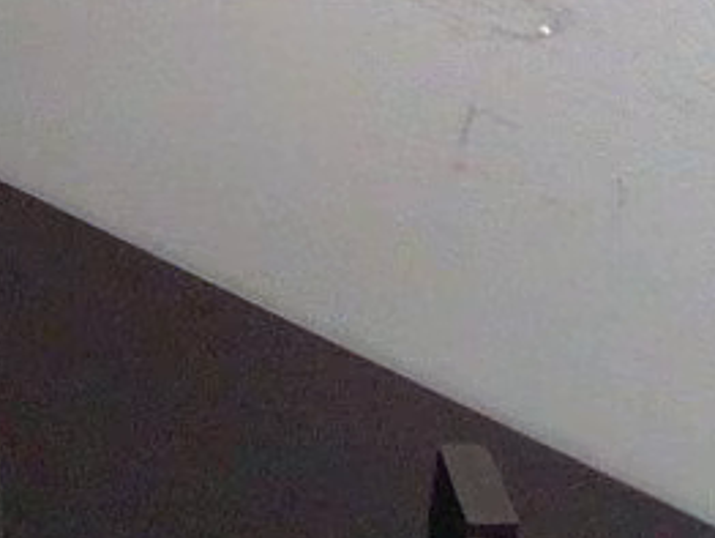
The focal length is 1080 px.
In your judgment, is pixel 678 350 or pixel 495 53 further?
pixel 678 350

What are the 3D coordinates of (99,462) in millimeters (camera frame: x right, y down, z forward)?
(-86, 64, 358)

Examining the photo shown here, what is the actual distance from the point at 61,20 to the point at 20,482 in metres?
0.184

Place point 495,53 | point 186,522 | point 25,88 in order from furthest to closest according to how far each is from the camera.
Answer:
1. point 25,88
2. point 495,53
3. point 186,522

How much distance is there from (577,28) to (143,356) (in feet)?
0.646

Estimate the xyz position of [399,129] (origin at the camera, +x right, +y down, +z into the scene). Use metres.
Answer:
(0.016, -0.054, 0.419)

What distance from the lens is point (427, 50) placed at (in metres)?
0.403

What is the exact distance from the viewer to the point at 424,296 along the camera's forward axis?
1.482 ft

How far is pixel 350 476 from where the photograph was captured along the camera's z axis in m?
0.406

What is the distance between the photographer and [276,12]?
0.403 meters

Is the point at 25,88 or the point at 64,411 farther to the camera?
the point at 25,88

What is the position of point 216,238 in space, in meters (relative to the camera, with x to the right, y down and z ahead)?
(-0.059, -0.013, 0.451)

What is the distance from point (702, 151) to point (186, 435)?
211 millimetres

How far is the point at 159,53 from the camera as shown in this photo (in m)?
0.416

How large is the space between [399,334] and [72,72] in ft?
0.569

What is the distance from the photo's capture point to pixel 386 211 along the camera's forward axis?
436 mm

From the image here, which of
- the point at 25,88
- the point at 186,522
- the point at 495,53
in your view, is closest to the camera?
the point at 186,522

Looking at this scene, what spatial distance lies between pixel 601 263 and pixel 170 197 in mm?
172

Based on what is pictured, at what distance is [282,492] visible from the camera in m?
0.386

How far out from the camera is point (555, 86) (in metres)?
0.404

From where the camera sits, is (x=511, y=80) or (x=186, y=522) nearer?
(x=186, y=522)

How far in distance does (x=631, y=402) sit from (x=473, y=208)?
0.104 metres

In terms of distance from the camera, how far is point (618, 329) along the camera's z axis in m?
0.448
